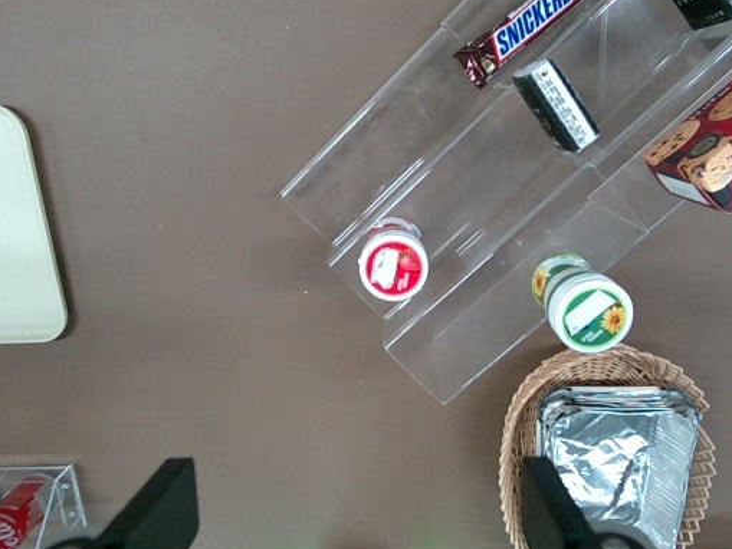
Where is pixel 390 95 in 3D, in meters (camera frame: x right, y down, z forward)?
(0.024, -0.175, 0.554)

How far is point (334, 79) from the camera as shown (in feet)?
1.832

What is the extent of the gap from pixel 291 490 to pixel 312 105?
0.452 m

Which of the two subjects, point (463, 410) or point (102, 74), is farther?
point (463, 410)

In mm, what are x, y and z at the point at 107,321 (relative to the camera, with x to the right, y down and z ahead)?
(-285, 51, 651)

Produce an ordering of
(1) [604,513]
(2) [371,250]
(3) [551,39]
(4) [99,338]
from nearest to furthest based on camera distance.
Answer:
(2) [371,250] → (3) [551,39] → (1) [604,513] → (4) [99,338]

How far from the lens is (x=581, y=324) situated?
0.370 m

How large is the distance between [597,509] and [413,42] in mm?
517

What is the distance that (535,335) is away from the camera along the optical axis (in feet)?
2.079

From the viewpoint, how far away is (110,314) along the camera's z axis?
2.126ft

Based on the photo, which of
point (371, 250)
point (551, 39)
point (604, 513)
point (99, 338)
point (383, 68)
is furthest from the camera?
point (99, 338)

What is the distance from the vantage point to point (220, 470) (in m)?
0.699

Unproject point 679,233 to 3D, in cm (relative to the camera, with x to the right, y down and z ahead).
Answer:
(32.6, -4.3, 57.8)

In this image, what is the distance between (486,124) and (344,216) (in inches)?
6.76

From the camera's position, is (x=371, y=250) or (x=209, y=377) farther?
(x=209, y=377)

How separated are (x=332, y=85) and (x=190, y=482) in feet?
1.581

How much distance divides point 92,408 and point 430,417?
1.286ft

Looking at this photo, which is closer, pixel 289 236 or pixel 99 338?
pixel 289 236

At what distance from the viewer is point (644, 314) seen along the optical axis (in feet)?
1.988

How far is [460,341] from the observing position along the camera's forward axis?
1.741 ft

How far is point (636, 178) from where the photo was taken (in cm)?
46.2

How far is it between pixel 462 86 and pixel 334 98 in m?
0.126

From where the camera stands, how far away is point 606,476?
0.593 m
